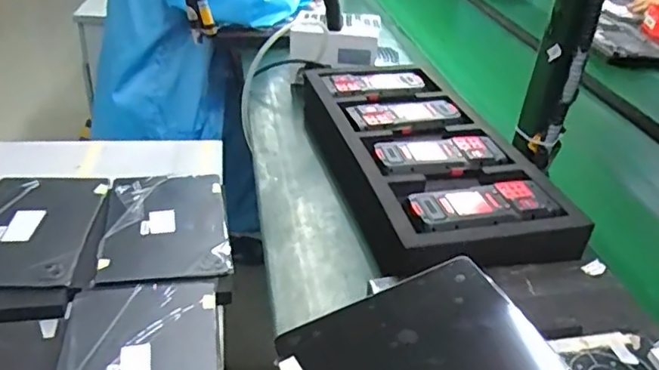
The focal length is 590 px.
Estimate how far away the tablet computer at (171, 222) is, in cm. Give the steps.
Endpoints: (97, 248), (230, 247)
Real size ~ 19.0 cm
Size in pixels = sqrt((230 - 97)**2 + (248 - 247)**2) = 133 px
Distance from the camera = focal length * real size / size in pixels = 590 * 19.0 / 133 = 84.3 cm
